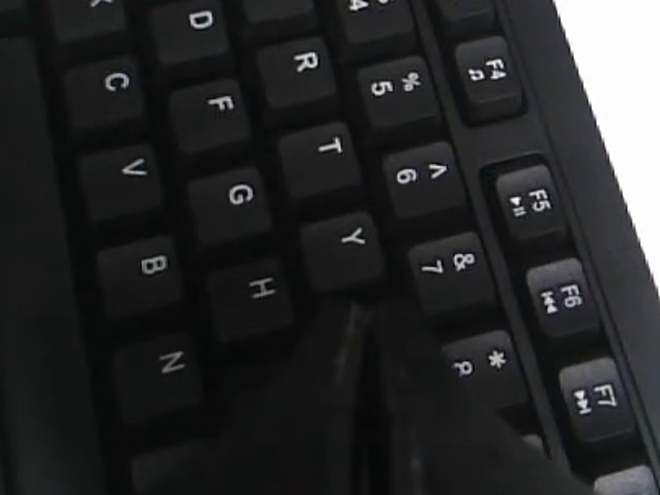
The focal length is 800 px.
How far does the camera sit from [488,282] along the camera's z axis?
6.10 inches

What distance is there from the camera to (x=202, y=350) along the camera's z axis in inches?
6.05

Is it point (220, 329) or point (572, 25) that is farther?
point (572, 25)

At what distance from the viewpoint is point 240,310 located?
15.4cm

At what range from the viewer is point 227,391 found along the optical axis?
152 mm

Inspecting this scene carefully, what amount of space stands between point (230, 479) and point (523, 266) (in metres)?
0.10

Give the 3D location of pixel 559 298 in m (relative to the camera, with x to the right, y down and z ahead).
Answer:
(0.044, 0.010, 0.154)

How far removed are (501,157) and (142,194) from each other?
2.85 inches

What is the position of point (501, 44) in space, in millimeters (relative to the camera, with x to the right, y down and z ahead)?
(36, -42, 164)

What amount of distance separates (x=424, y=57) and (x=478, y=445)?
0.11 m

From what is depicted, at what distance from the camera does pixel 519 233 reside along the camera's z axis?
15.6cm

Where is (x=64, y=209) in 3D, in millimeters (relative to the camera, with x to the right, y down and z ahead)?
(-52, -8, 159)

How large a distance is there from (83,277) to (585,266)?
0.10 metres

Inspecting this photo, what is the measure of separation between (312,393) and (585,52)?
127mm

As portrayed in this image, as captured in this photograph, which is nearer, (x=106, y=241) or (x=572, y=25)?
(x=106, y=241)

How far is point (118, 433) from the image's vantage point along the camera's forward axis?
0.15 m

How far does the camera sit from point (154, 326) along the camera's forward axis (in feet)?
0.51

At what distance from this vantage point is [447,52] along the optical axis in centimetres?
16.5

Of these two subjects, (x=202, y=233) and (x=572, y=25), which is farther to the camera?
(x=572, y=25)

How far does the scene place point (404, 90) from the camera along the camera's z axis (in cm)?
16.2

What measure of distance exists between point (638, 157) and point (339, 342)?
0.11 m
